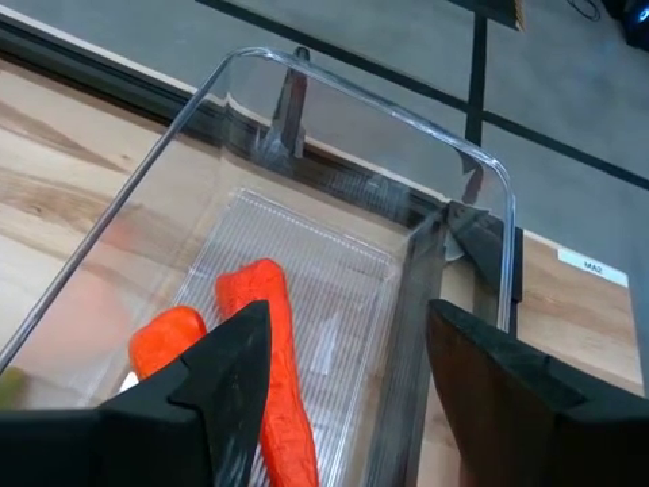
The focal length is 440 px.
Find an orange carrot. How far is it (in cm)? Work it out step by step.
Pixel: (175, 329)
Edges: (131, 364), (197, 313)
Size in pixels = √((197 - 131)² + (364 - 313)²) = 83 px
Physical size ≈ 3.6 cm
Distance from the camera = focal length · physical size / size in pixels = 440 · 3.6 / 83 = 19.1 cm
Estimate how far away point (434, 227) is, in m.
0.30
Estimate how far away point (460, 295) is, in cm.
28.9
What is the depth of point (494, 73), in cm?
194.2
